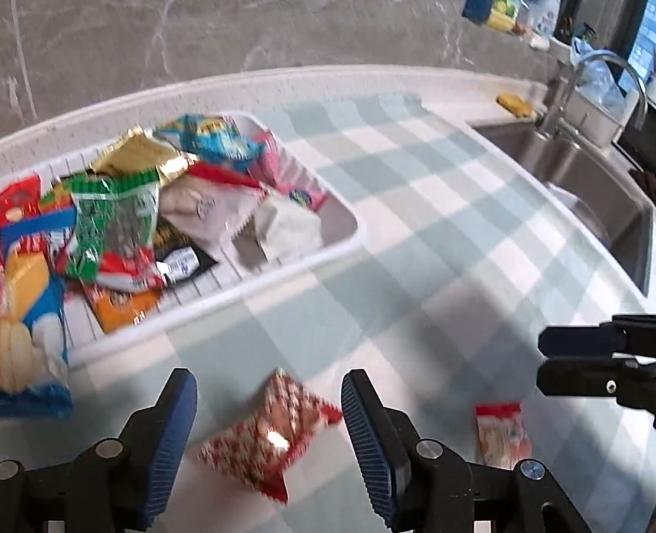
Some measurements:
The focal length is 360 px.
Is a red-and-white packet visible? Yes
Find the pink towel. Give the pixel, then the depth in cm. Not in frame
Point to a blue chip bag. column 26, row 333
Can you see a white tray? Yes
which one is more distant the red patterned packet at column 268, row 442 or the point at column 233, row 328 The point at column 233, row 328
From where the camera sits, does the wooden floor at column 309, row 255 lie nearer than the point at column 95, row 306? Not visible
